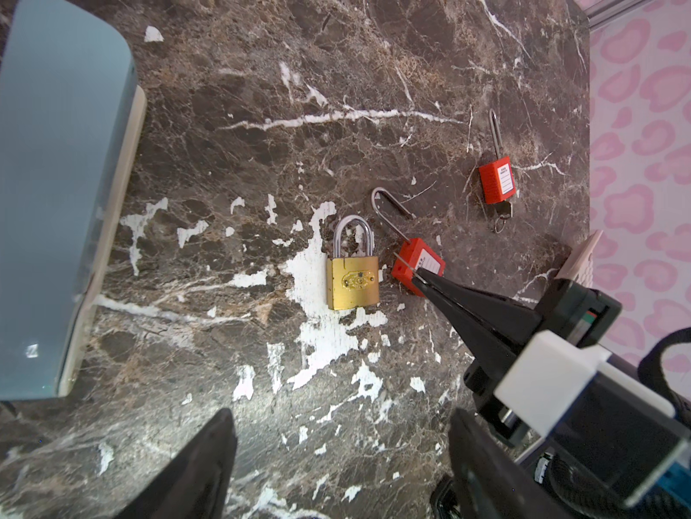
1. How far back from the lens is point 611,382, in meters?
0.102 m
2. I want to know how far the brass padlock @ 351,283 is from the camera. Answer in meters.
0.236 m
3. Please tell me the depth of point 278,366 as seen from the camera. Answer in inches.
8.6 in
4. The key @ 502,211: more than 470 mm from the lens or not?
No
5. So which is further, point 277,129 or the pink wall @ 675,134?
The pink wall @ 675,134
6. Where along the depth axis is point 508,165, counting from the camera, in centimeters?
36.8 cm
